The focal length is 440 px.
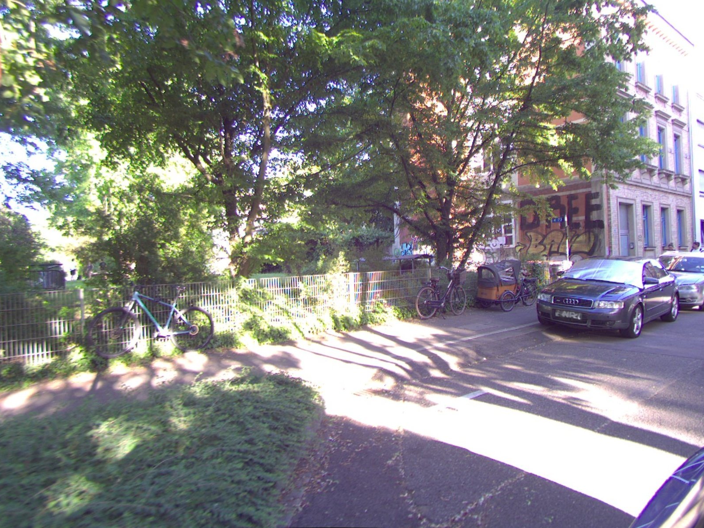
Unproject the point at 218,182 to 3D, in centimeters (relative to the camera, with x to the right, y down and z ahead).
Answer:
(-292, -171, 940)

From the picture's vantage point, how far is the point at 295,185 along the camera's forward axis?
10.9 metres

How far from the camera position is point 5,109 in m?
2.97

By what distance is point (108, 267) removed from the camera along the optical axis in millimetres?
8338

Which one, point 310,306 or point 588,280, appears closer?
point 588,280

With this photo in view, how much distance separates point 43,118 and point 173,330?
14.3 feet

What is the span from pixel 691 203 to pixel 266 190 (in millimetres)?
23170

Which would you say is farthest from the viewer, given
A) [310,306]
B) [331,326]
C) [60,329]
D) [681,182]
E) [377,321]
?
[681,182]

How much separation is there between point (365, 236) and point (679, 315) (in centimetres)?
1832

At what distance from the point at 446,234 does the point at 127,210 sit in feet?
35.4

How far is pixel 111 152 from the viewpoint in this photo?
12.8 m

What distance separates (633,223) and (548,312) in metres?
13.0

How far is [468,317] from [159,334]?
6.79 metres

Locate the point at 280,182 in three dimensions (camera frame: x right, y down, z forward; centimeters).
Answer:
(-152, -166, 918)

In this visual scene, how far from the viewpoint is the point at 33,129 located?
3.15m

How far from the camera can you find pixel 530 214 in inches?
765

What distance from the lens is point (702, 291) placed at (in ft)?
36.4

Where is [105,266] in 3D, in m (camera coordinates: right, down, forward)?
(-4.73, 0.04, 8.18)

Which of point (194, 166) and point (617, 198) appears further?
point (617, 198)

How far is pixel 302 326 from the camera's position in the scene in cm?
835

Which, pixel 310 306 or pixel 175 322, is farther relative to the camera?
pixel 310 306

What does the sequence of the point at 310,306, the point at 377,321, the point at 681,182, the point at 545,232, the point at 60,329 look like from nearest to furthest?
1. the point at 60,329
2. the point at 377,321
3. the point at 310,306
4. the point at 545,232
5. the point at 681,182

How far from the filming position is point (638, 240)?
18748 mm
